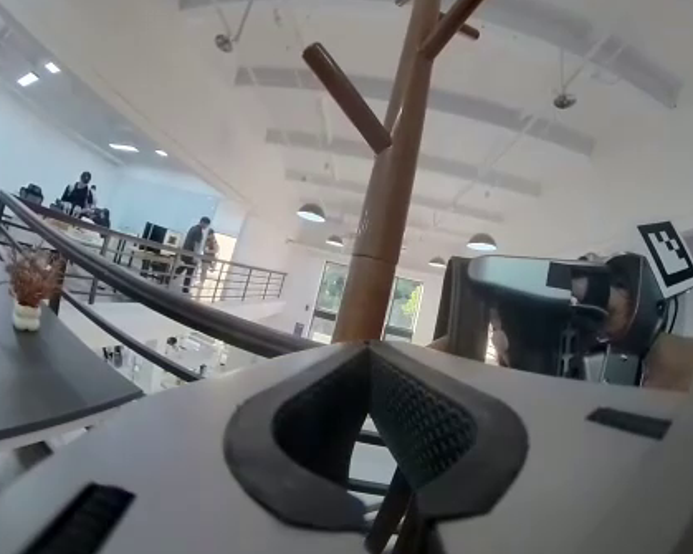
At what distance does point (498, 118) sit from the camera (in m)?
2.573

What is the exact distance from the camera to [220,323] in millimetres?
773

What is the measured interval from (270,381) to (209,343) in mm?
6818

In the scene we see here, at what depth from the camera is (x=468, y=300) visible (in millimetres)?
192

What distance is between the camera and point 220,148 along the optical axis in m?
3.662

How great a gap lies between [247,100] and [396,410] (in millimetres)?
4832

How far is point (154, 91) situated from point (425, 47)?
3644 millimetres

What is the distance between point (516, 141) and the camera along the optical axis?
108.28 inches

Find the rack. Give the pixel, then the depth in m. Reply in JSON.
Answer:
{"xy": [397, 176], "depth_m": 0.133}

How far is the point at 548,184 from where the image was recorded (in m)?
3.535

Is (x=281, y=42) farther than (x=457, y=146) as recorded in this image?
No

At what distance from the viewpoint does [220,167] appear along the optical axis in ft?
12.735

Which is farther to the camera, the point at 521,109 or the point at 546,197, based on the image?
the point at 546,197

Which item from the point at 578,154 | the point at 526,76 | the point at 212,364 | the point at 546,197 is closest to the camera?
the point at 526,76

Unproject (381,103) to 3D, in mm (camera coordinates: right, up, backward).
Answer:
(472, 2484, -3007)

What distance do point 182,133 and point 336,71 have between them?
13.105ft

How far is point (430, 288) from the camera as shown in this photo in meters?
6.480

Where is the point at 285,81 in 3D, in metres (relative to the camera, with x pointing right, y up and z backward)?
(-0.973, 2.789, -2.916)
